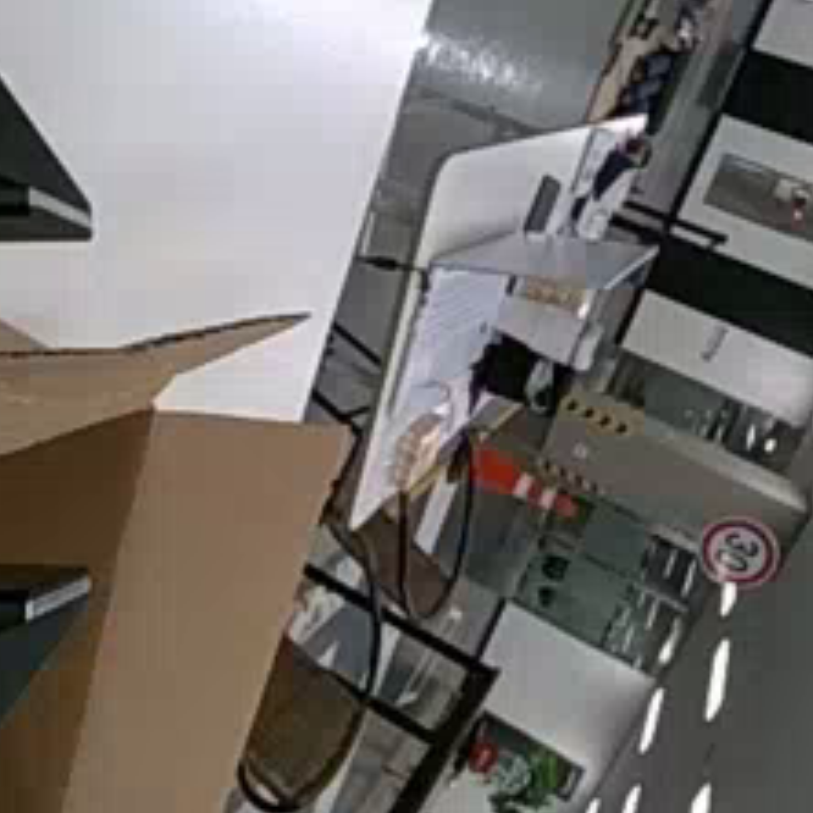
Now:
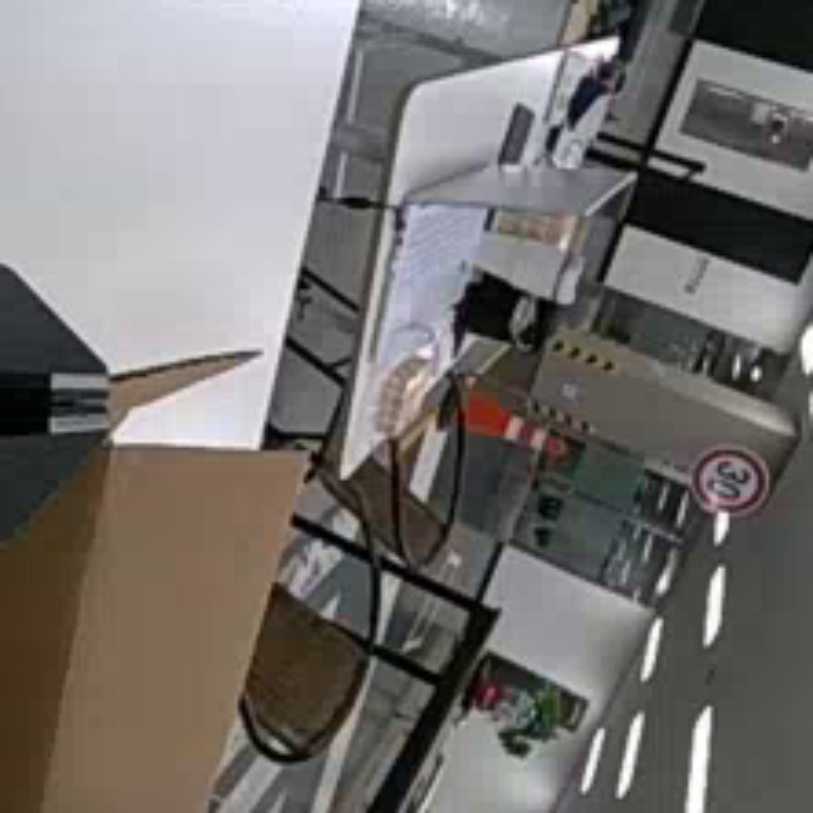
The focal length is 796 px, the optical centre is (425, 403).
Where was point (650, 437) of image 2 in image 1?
[659, 502]
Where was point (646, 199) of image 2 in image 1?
[667, 266]
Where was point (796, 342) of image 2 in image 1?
[811, 416]
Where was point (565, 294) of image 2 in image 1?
[582, 361]
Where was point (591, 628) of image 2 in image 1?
[590, 693]
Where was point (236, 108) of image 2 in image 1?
[282, 183]
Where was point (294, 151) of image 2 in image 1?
[333, 223]
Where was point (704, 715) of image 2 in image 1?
[703, 793]
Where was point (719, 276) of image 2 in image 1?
[736, 345]
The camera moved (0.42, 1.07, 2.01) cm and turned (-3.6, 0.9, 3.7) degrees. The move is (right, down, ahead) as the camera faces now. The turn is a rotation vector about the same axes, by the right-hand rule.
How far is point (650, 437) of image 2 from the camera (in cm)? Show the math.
Match in image 1: (659, 502)
Lens distortion: small
Without the rotation = (659, 502) rotated by (3.6, -0.9, -3.7) degrees = (649, 437)
Shift in x = 649 - 650 = -1 px, too small to triangulate
Depth ≈ 820.3 cm
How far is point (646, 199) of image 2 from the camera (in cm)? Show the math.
Match in image 1: (667, 266)
Lens distortion: small
Without the rotation = (667, 266) rotated by (3.6, -0.9, -3.7) degrees = (646, 199)
Shift in x = 646 - 646 = 0 px, too small to triangulate
Depth ≈ 1031.2 cm
